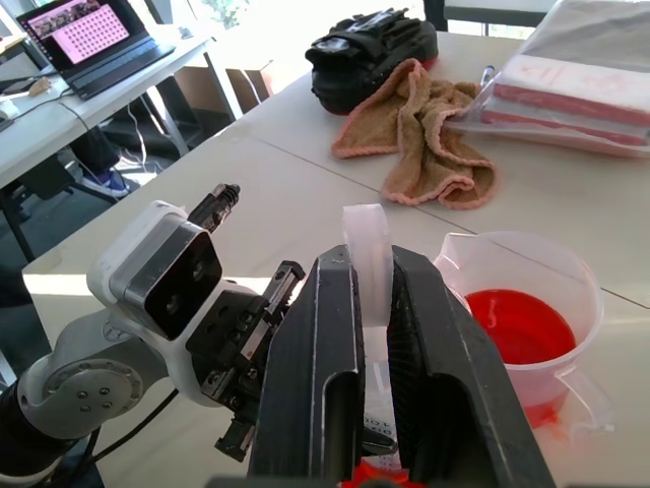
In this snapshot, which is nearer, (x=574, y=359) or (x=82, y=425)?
(x=574, y=359)

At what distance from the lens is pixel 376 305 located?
8.4 cm

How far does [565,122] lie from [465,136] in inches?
4.34

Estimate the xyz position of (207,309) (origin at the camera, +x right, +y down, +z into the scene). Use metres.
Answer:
(-0.051, 0.030, 0.180)

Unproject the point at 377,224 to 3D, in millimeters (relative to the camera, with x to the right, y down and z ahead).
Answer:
(13, -4, 90)

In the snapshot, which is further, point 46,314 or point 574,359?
point 46,314

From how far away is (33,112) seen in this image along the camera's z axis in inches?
47.29

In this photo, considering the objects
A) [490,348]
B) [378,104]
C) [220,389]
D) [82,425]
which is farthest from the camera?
[378,104]

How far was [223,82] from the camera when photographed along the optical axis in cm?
143.7

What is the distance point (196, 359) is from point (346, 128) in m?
0.456

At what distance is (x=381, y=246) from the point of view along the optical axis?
8.5 cm

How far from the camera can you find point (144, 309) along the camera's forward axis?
0.146 metres

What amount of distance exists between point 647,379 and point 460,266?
0.152 m

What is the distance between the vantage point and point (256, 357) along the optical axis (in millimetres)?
184

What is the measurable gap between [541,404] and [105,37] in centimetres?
154.9

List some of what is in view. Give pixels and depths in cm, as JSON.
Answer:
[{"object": "laptop", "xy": [75, 36], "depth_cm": 125.6}]

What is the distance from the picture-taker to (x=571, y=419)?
0.870ft

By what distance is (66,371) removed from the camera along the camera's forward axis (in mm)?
228
